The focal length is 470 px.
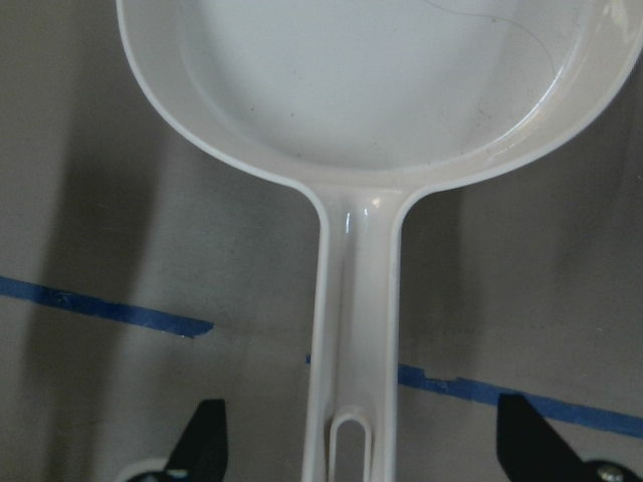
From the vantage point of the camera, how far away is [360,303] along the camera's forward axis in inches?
6.70

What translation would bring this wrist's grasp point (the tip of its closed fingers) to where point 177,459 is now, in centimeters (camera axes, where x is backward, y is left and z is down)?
(4.7, 4.7, -0.5)

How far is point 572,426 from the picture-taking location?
22.7cm

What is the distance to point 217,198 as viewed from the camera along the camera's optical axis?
242mm

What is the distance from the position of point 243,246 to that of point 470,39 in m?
0.151

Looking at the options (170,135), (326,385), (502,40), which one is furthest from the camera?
(170,135)

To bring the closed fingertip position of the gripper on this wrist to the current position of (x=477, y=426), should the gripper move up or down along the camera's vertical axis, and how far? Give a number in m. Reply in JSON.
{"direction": "down", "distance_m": 0.034}

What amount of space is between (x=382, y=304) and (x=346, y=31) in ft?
0.466

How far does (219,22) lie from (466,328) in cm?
19.8

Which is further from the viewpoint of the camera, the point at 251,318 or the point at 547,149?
the point at 251,318

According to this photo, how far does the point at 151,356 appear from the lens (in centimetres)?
24.8

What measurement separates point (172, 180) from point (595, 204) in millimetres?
210

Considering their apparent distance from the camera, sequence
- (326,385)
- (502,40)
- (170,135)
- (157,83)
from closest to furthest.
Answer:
(326,385) < (157,83) < (502,40) < (170,135)

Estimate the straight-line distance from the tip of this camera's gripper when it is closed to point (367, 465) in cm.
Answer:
2.0

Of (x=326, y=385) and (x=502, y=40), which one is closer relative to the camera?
(x=326, y=385)

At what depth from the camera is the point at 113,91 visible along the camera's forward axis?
24.6cm

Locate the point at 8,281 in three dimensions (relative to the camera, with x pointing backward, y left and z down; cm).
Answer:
(-25.5, 17.3, 2.2)

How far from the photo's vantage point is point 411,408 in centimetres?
23.5

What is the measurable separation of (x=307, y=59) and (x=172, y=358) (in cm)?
17.0

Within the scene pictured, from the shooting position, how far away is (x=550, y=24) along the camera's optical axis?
219 mm

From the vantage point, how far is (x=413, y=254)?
0.762ft

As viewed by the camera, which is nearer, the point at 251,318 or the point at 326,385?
the point at 326,385

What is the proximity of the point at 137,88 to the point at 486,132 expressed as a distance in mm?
179

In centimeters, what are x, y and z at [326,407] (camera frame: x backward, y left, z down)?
(-16.2, -0.1, 5.8)

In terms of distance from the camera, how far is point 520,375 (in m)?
0.229

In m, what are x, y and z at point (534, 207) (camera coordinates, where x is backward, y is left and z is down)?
(-0.226, -0.102, -0.016)

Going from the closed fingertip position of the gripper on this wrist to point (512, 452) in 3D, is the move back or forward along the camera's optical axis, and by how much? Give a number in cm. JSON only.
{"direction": "back", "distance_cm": 2.5}
